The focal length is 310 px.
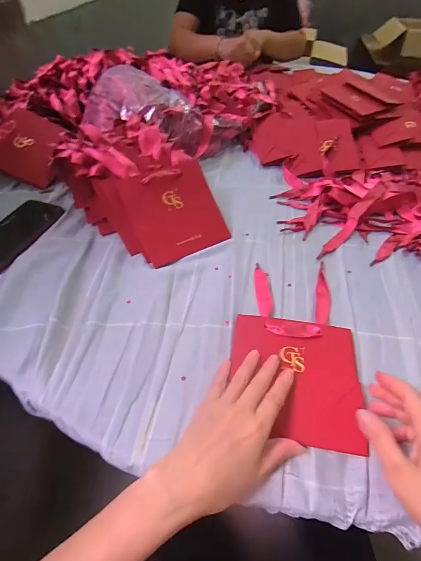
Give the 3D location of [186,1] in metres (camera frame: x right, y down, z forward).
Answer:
(-0.081, -0.953, 1.065)

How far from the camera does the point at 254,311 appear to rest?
40.7 centimetres

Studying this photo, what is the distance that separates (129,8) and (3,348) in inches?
45.82

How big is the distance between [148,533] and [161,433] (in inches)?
3.59

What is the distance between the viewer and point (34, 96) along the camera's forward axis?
0.664m

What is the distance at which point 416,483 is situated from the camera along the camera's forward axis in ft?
0.749

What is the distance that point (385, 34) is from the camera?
2.124 m

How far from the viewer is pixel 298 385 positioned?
1.106 ft

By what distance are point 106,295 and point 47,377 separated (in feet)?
0.406

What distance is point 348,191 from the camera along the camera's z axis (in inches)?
21.57

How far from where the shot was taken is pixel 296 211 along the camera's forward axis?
0.556 m

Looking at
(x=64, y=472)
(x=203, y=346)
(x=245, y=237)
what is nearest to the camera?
(x=203, y=346)

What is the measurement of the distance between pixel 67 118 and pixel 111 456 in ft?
2.300

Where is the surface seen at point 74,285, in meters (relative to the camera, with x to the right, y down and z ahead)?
(-0.188, 0.007, 0.432)

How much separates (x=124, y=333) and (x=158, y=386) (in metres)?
0.083

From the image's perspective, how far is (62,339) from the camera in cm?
37.6

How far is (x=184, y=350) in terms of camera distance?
374mm

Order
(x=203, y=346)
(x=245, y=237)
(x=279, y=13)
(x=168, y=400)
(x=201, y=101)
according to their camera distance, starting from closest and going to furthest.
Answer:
(x=168, y=400) → (x=203, y=346) → (x=245, y=237) → (x=201, y=101) → (x=279, y=13)

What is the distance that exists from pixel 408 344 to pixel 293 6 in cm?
129.6

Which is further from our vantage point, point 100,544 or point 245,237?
point 245,237

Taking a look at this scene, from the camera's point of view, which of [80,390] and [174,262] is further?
[174,262]

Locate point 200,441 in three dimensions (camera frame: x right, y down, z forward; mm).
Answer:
(-8, 136, 264)
